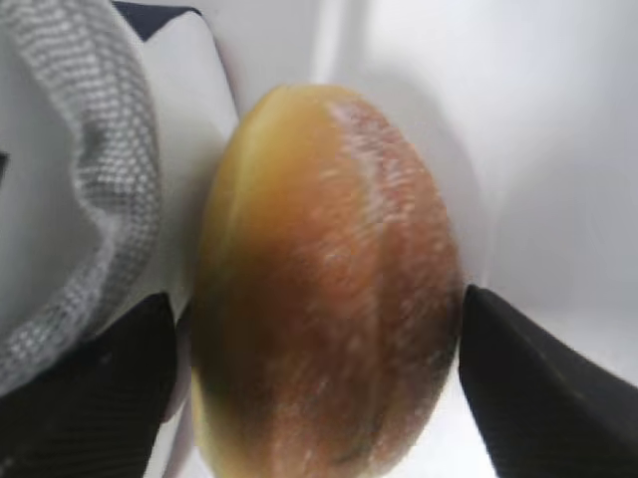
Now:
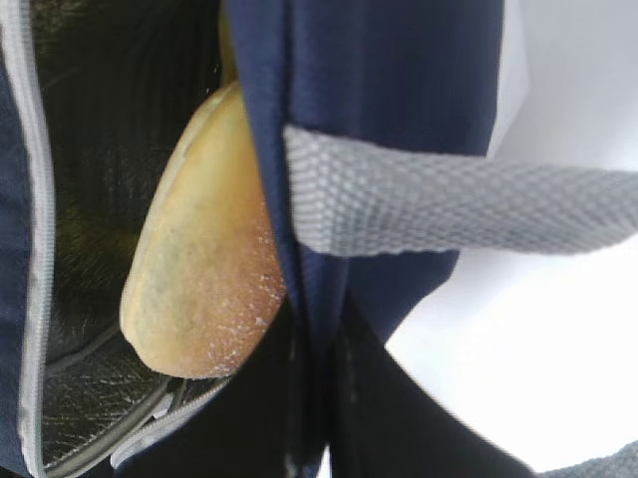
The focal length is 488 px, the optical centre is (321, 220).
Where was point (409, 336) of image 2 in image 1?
out of view
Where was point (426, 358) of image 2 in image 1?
out of view
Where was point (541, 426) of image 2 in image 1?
out of view
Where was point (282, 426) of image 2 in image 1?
on the gripper
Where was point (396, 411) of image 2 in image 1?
on the gripper
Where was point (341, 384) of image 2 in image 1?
on the gripper
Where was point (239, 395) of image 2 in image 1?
on the gripper
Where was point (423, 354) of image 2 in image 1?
out of view
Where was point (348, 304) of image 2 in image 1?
on the gripper
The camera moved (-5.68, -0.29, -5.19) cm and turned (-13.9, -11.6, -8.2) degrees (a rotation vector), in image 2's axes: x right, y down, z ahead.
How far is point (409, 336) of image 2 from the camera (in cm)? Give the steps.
Match in image 1: out of view, so can't triangulate
Depth by eye ≈ 28.5 cm
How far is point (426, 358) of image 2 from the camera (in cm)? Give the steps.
Match in image 1: out of view, so can't triangulate
Depth by eye ≈ 27.9 cm
